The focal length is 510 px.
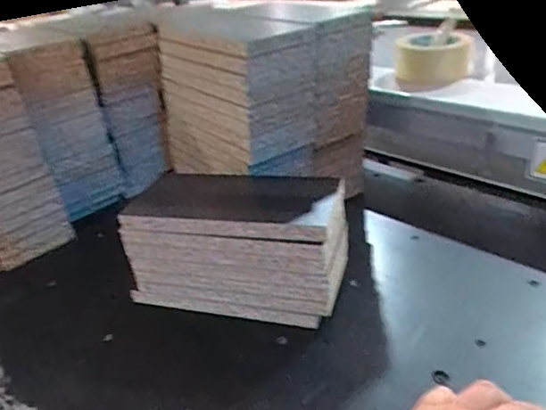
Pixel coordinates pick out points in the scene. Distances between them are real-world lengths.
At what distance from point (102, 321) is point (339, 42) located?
40.0cm

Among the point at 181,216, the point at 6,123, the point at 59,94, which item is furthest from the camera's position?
the point at 59,94

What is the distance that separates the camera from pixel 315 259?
425 mm

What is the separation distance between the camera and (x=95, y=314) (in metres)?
0.506

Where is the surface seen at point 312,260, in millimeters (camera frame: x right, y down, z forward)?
(33, 47, 426)

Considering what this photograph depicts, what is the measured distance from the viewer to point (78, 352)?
468 millimetres

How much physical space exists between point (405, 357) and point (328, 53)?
342mm

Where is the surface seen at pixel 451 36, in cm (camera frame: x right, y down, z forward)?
(27.3, -25.6, 77.3)

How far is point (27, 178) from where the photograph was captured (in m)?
0.602

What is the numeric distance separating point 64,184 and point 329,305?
39.8 cm

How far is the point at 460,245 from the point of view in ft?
1.831

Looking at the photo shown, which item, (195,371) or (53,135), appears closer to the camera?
(195,371)

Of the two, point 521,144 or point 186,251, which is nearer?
point 186,251

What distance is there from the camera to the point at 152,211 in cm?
45.8

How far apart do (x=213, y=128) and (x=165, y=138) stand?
9.02 inches

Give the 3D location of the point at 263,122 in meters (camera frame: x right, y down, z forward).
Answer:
(-0.010, -0.085, 0.522)

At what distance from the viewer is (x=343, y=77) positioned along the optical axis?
1.971 ft

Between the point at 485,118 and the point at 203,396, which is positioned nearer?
the point at 203,396

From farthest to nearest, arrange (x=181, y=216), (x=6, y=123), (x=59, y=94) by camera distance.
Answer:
(x=59, y=94), (x=6, y=123), (x=181, y=216)

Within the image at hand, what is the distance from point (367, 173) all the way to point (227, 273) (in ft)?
0.977

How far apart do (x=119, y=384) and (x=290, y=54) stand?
1.168 ft

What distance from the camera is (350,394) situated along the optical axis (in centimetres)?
39.7

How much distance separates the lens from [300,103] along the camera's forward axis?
0.551 metres
